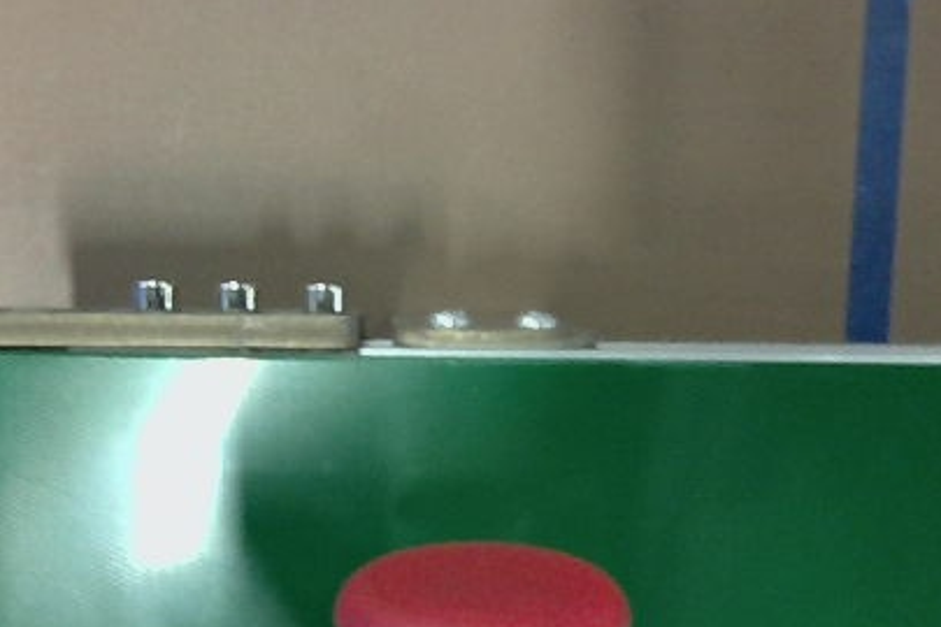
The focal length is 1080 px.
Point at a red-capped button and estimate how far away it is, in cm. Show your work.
Pixel: (477, 621)
Endpoints: (335, 621), (630, 621)
Apparent span = 630 - 335 = 295 px
Actual span ≈ 3.8 cm
Distance = focal length · actual span / apparent span = 1080 · 3.8 / 295 = 13.9 cm
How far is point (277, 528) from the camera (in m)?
0.180
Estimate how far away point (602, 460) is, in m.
0.180
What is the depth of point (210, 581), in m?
0.181
